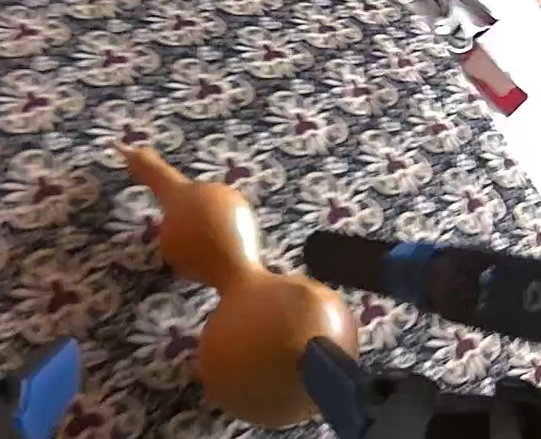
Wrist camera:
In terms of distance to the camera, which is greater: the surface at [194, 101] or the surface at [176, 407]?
surface at [194, 101]
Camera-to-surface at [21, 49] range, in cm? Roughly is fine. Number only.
26
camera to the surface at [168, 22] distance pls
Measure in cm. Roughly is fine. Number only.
29
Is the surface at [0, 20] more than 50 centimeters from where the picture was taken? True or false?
False.
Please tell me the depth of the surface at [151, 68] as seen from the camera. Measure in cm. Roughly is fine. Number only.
28
